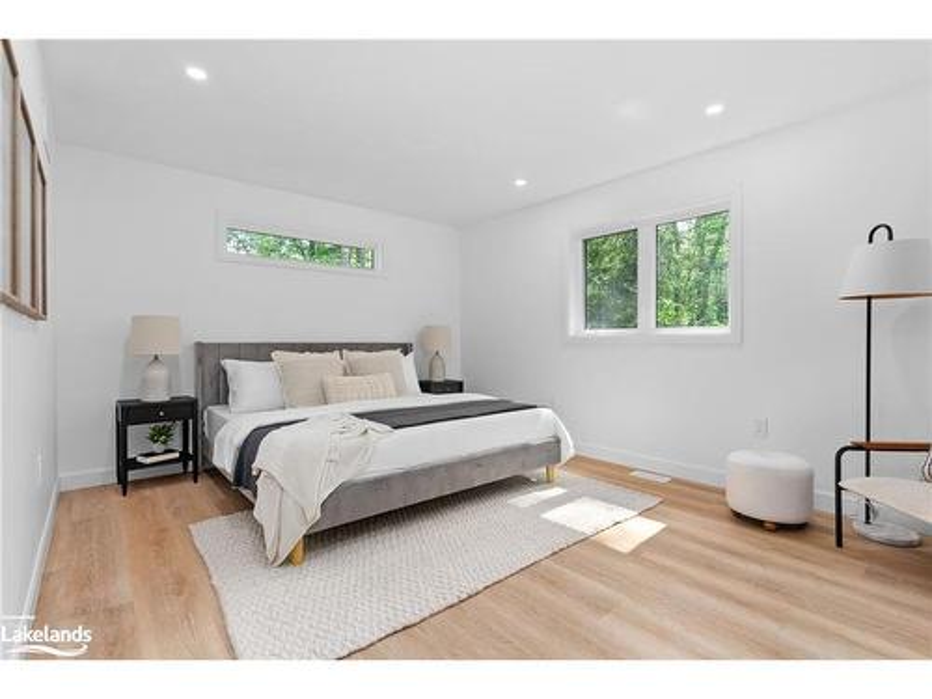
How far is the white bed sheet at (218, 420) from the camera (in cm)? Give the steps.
Edge pixels: (227, 405), (204, 435)
True span: about 29.7 cm
Span in pixels = sqrt((227 - 204)^2 + (435 - 405)^2) = 38 px
Focal length: about 450 px
Depth = focal length * true span / span in pixels = 450 * 29.7 / 38 = 351.7 cm
